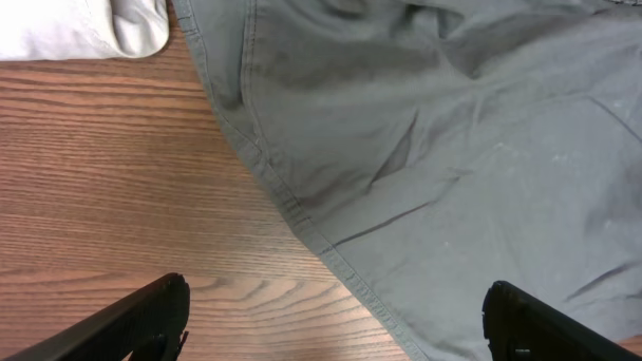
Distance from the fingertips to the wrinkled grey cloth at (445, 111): 7.7 inches.
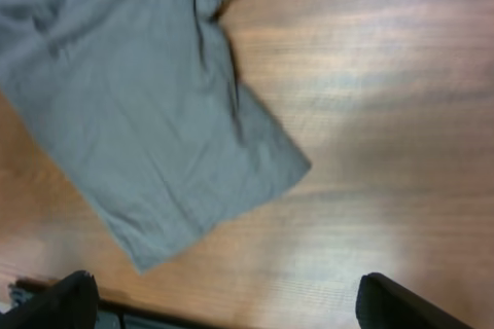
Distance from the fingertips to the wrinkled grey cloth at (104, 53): 15.6 inches.
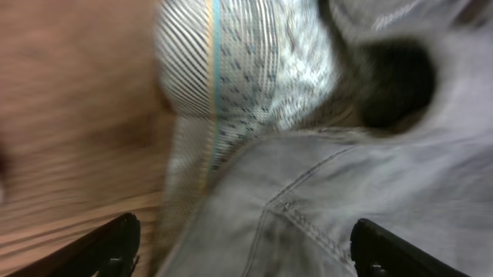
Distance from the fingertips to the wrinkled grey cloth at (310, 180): 2.3 inches.
